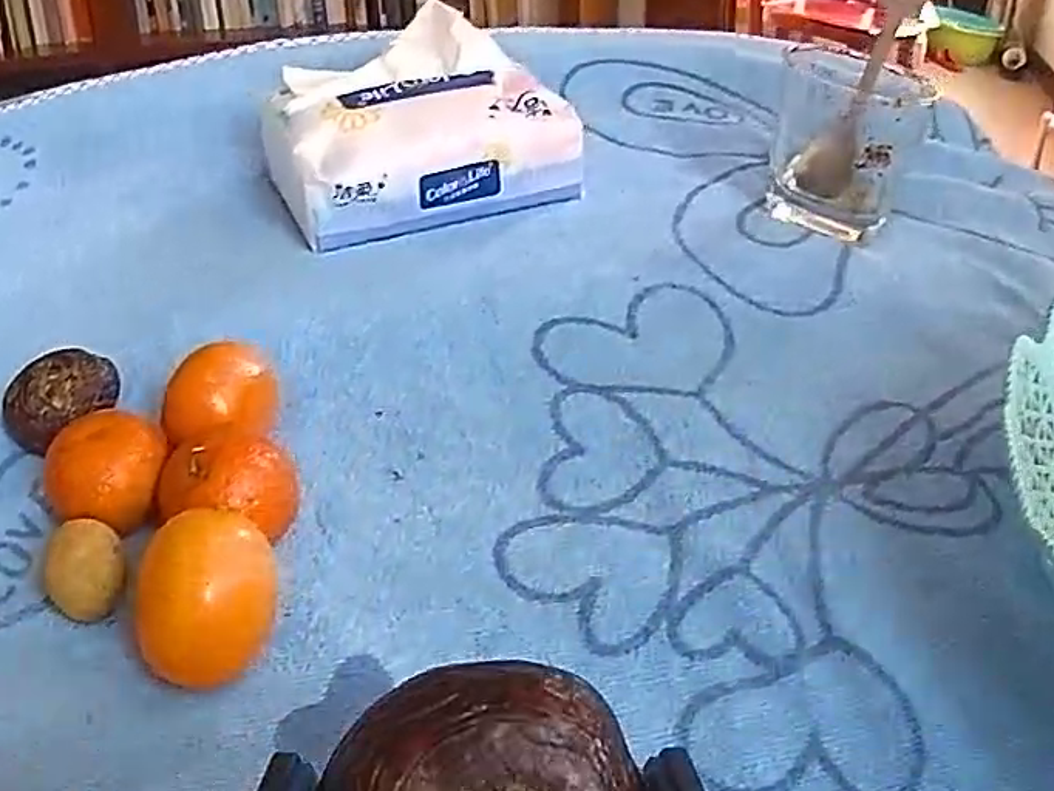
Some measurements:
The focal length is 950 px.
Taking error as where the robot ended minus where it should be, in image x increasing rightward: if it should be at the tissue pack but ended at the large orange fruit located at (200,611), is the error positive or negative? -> Negative.
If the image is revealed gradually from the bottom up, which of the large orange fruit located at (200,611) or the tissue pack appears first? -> The large orange fruit.
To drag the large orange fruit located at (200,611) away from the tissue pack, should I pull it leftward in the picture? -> Yes.
